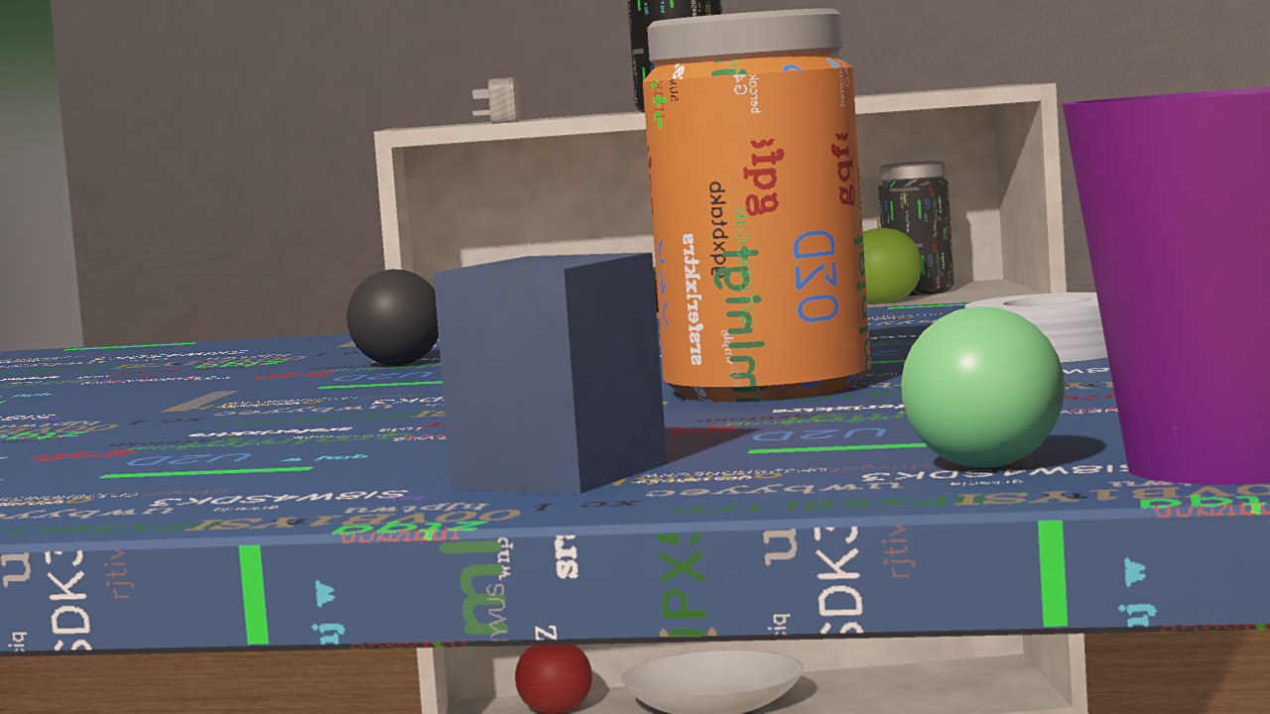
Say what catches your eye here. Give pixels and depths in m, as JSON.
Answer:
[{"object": "ball", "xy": [982, 387], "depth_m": 0.611}]

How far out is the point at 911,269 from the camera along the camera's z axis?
2194 millimetres

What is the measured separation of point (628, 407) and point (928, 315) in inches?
15.69

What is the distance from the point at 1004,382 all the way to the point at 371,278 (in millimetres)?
421

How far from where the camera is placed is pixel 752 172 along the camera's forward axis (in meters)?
0.78

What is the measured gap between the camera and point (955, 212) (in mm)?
2375

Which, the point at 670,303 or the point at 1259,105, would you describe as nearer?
the point at 1259,105

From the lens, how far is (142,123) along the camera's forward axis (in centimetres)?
554.8

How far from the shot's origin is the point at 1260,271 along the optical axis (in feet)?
1.87

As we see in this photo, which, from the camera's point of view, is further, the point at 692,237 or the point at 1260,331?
the point at 692,237

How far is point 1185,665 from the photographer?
10.304 feet

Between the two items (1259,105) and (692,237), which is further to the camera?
(692,237)

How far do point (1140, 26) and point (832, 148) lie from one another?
310.2cm

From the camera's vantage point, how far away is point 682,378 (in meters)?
0.81

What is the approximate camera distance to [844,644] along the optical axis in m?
2.42

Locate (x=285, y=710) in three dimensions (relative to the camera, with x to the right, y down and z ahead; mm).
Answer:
(-476, 481, 3243)

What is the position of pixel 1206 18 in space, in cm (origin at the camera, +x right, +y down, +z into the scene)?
(88.5, -52.4, 369.2)

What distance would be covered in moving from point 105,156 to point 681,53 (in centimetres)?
504.8
